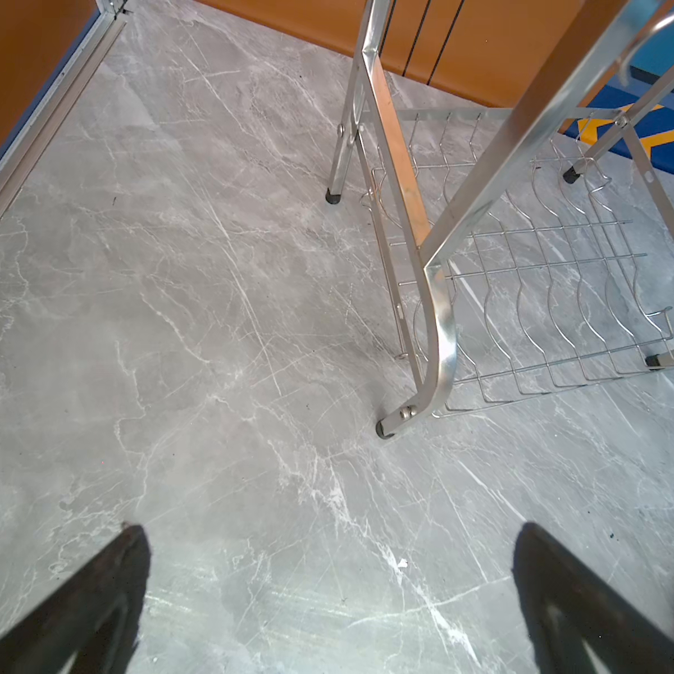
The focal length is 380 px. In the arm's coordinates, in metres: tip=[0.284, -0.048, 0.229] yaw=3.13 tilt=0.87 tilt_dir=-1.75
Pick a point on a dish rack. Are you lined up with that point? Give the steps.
Dish rack: pixel (529, 254)
Where the gripper would land if lowered vertically: (276, 513)
Offset right in the picture ≈ 0.267 m
Offset up in the picture ≈ 0.244 m
Picture right, in the arm's axes = (cos(yaw), sin(yaw)) = (cos(3.13), sin(3.13)) = (-1.000, 0.012)
Picture up, in the arm's axes = (-sin(yaw), cos(yaw)) = (-0.012, -1.000)
Move = offset right · picture right + offset up · picture up = 0.267 · (-1.000, 0.012) + 0.244 · (-0.012, -1.000) = (-0.270, -0.241) m
Target = tip + move = (0.284, -0.048) + (-0.270, -0.241) = (0.014, -0.289) m
Distance to move = √((-0.270)² + (-0.241)²) = 0.362 m
Lined up (within 0.02 m)? 0.362 ≥ 0.02, so no
